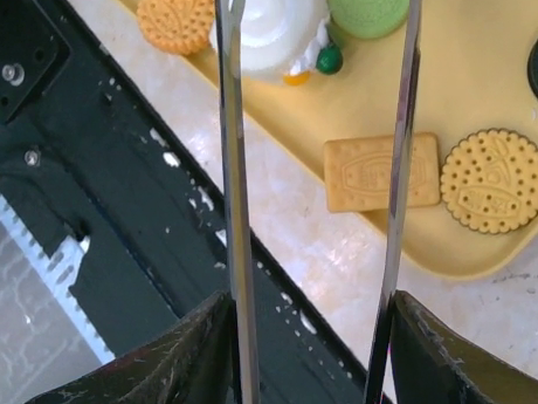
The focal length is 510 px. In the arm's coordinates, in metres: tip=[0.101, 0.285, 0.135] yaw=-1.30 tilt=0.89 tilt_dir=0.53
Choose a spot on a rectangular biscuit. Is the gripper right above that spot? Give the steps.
Rectangular biscuit: pixel (357, 156)
Spot straight below the gripper: (385, 265)
Gap right in the picture ≈ -0.010 m
Gap up in the picture ≈ 0.055 m
Picture right, in the arm's axes = (cos(yaw), sin(yaw)) = (cos(-1.30), sin(-1.30)) = (0.267, -0.964)
Picture up, in the arm's axes = (-sin(yaw), cos(yaw)) = (0.964, 0.267)
Move = gap right * picture right + gap up * picture up = -0.010 * (0.267, -0.964) + 0.055 * (0.964, 0.267) = (0.050, 0.024) m
Goal = tip + move = (0.101, 0.285) + (0.050, 0.024) = (0.151, 0.309) m
Length of the move = sqrt(0.050^2 + 0.024^2) = 0.055 m
Lined up (within 0.02 m)? 0.055 >= 0.02, so no
